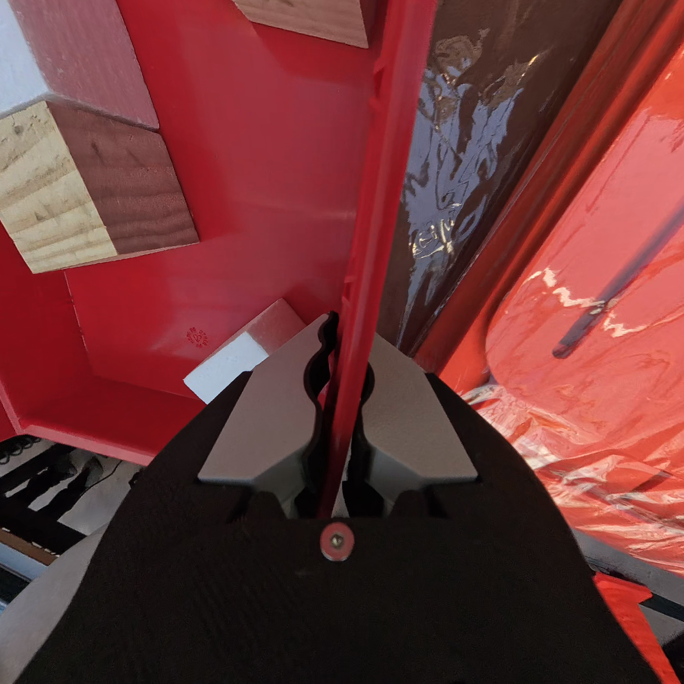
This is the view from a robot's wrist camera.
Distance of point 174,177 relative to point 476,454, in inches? It comes to 6.9 in.
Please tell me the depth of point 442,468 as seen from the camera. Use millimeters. I'd say 66 mm.
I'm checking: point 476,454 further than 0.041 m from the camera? yes
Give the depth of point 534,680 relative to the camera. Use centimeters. That's 3.7 cm.
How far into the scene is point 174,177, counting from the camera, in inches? It's 5.6 in away.
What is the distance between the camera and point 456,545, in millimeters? Looks like 50 mm.
